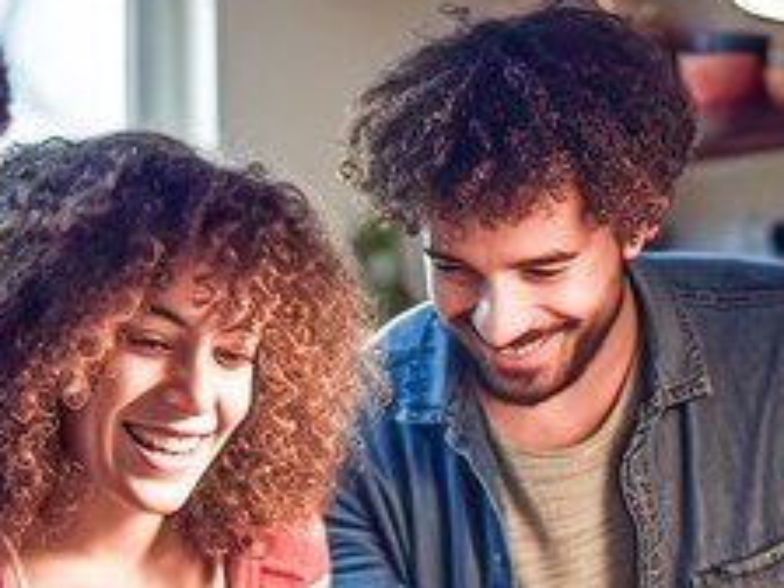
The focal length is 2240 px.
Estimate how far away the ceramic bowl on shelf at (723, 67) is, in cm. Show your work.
Endpoints: (678, 61), (766, 61)
Physical span ~ 16.3 cm
Span in the image = 766 - 678 = 88 px
Depth = focal length * physical span / span in the image = 2240 * 16.3 / 88 = 414.9 cm
